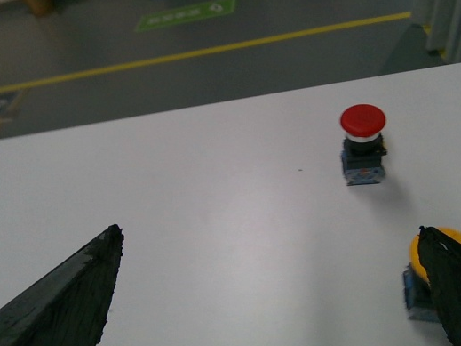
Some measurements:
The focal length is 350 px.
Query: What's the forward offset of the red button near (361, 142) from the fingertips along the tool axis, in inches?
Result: 7.5 inches
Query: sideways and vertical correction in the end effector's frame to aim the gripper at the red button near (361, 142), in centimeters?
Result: right: 9.9 centimeters, then down: 7.0 centimeters
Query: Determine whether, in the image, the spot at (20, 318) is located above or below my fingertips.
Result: below
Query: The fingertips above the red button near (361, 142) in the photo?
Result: no
